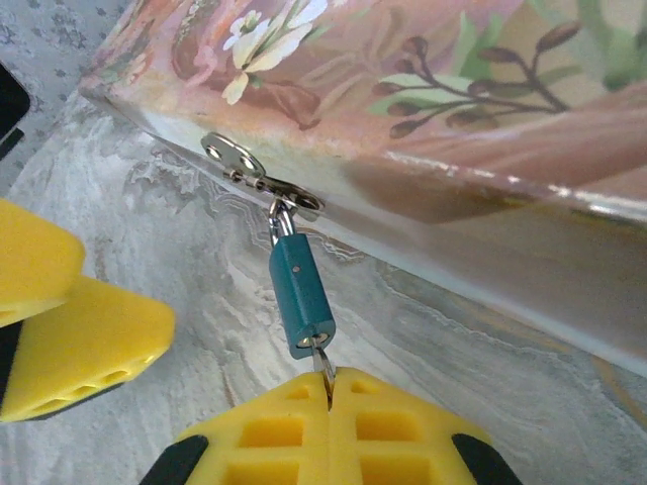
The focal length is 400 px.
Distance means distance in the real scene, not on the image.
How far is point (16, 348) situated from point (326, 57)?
0.481ft

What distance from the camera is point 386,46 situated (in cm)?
6.3

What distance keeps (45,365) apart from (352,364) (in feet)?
0.352

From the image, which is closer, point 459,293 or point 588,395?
point 588,395

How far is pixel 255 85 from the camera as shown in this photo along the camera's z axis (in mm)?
82

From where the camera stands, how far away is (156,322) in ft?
0.474

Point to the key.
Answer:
[324,361]

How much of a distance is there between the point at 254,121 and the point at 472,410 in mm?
97

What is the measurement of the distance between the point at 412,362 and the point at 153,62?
12.9 centimetres

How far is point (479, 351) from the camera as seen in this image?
11.7cm

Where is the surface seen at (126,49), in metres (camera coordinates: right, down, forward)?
(-0.076, -0.074, 0.150)

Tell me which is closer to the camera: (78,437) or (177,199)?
(78,437)

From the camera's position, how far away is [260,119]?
0.251 feet

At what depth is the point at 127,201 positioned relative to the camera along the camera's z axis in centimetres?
29.1

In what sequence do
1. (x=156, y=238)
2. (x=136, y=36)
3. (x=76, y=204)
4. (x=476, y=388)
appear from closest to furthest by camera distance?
(x=476, y=388), (x=136, y=36), (x=156, y=238), (x=76, y=204)

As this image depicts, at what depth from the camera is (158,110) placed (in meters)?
0.112

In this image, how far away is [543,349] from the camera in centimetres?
10.8

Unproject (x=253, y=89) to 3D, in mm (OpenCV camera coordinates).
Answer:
(-15, -32, 82)
